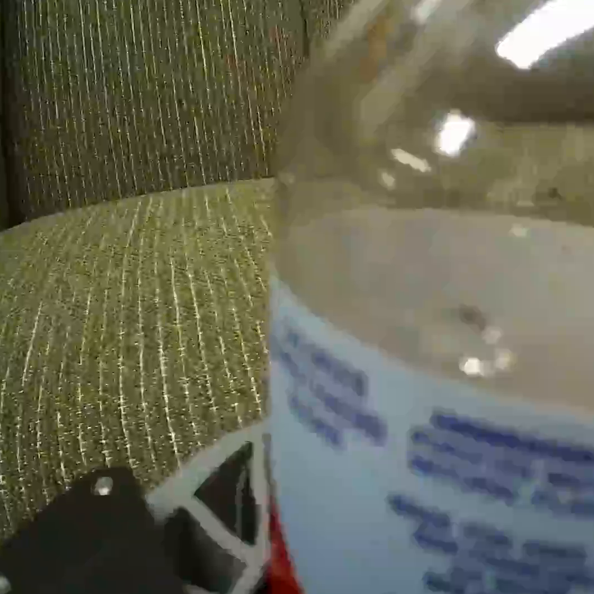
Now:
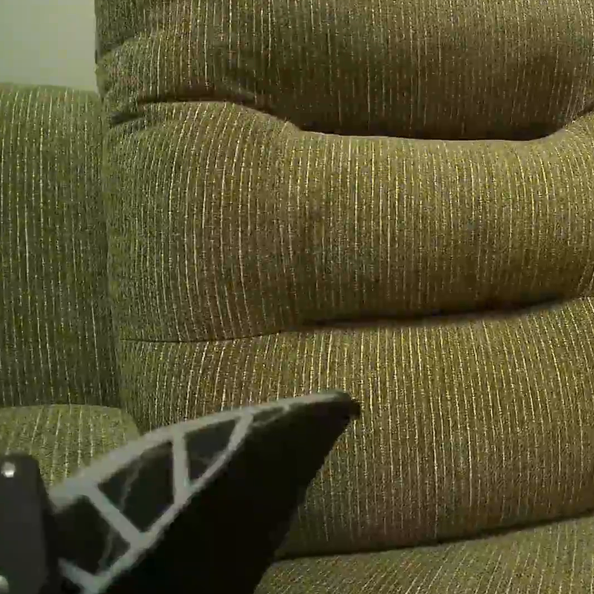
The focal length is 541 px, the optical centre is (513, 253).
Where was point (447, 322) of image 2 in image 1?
out of view
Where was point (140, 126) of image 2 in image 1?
out of view
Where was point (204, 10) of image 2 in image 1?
out of view
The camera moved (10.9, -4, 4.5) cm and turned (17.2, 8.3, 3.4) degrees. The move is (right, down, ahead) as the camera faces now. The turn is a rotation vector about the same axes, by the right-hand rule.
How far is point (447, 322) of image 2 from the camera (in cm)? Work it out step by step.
Same point in image 1: out of view, so can't triangulate
Depth: about 55.3 cm
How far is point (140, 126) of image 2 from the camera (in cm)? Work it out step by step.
Same point in image 1: out of view, so can't triangulate
Depth: about 48.2 cm
